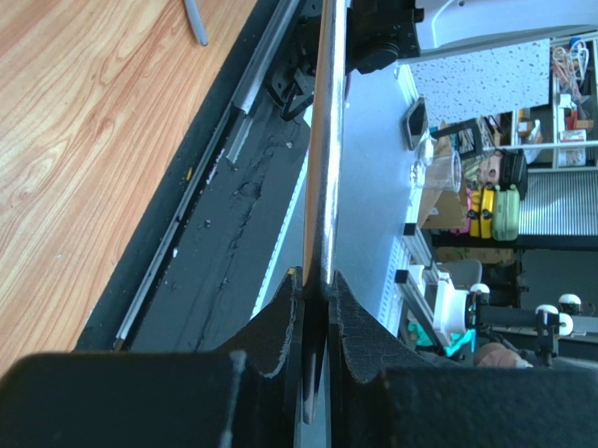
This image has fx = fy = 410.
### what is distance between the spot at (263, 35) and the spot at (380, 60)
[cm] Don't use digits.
thirteen centimetres

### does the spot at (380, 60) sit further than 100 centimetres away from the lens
no

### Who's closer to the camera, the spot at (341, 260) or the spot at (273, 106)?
the spot at (273, 106)

